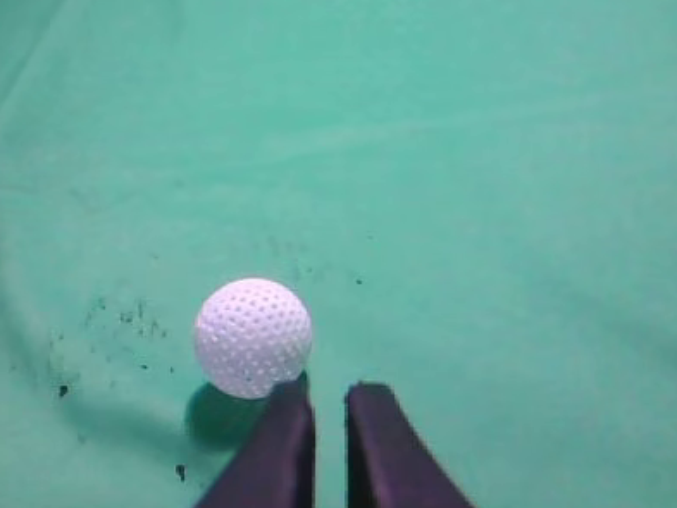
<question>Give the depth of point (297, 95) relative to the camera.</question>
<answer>42.4 cm.</answer>
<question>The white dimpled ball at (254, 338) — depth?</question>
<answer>26.7 cm.</answer>
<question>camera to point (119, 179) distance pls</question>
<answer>40.9 cm.</answer>
